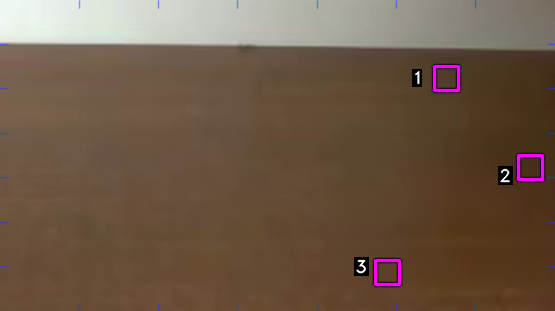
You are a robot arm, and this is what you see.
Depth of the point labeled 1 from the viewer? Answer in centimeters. 62 centimetres.
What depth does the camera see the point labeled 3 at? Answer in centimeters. 39 centimetres.
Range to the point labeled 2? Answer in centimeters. 50 centimetres.
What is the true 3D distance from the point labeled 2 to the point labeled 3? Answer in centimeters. 17 centimetres.
